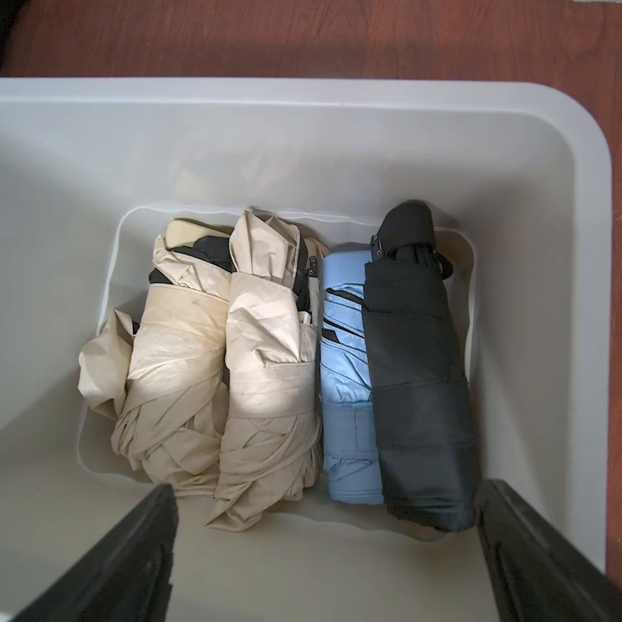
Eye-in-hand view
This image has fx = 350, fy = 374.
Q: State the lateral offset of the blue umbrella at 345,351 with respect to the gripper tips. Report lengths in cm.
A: right: 0.5
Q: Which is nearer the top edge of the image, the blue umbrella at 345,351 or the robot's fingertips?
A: the blue umbrella at 345,351
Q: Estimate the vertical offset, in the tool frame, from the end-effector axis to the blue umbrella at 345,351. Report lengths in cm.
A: down: 3.8
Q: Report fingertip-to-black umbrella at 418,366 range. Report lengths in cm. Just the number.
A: 9.5
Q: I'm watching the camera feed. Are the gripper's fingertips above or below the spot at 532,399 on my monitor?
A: below
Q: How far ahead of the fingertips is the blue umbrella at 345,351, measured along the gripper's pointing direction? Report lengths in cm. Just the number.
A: 13.0
